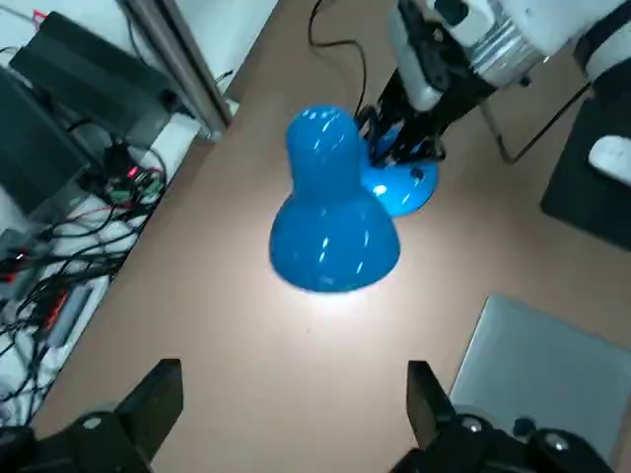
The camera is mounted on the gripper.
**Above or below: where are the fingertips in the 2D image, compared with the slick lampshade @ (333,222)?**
Below

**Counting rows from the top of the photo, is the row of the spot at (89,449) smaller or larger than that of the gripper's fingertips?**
Larger

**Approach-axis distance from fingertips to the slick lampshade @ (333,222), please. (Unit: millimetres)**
139 mm

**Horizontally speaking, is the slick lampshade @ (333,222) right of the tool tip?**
Yep

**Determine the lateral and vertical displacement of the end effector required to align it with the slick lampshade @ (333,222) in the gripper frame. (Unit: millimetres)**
Right: 18 mm, up: 48 mm

